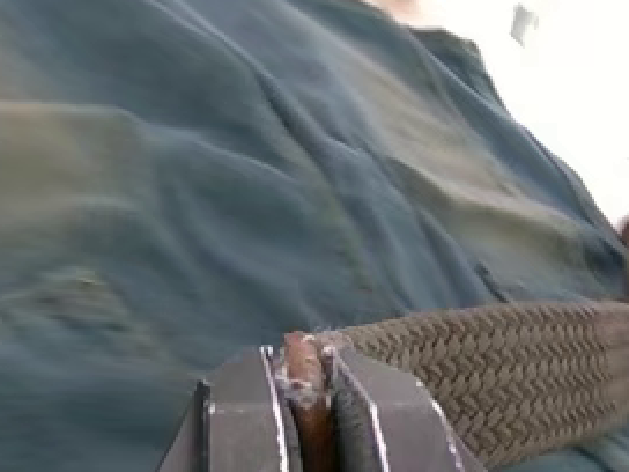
What's the z-distance of the point at (x=135, y=174) from the camera? Roughly is fine. Tell me briefly. Answer: The point at (x=135, y=174) lies at roughly 25 centimeters from the camera.
What's the z-distance of the point at (x=424, y=105) from the camera? Roughly is fine. Tell me briefly. Answer: The point at (x=424, y=105) lies at roughly 48 centimeters from the camera.
What's the z-distance of the point at (x=255, y=75) from the camera? Roughly is fine. Tell me briefly. Answer: The point at (x=255, y=75) lies at roughly 34 centimeters from the camera.
